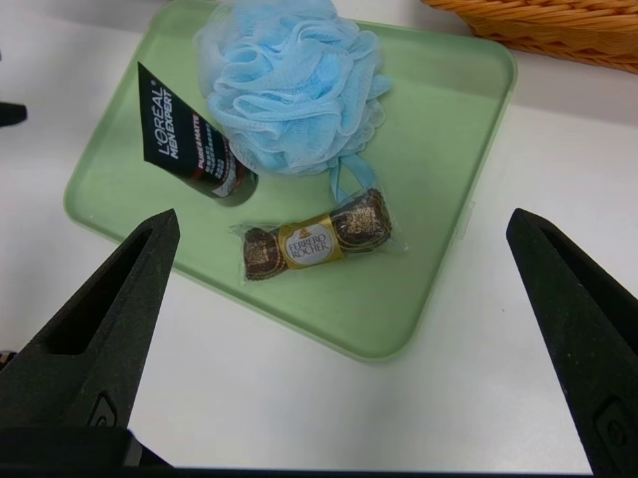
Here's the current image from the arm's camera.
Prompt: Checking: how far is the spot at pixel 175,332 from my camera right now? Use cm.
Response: 37.3 cm.

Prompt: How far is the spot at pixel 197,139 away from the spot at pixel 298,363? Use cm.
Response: 18.5 cm.

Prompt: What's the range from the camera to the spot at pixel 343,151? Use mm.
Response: 337 mm.

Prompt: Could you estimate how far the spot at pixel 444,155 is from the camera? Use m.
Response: 0.341 m.

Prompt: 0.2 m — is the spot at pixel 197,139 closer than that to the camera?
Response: No.

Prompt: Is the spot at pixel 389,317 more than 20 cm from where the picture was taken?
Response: Yes.

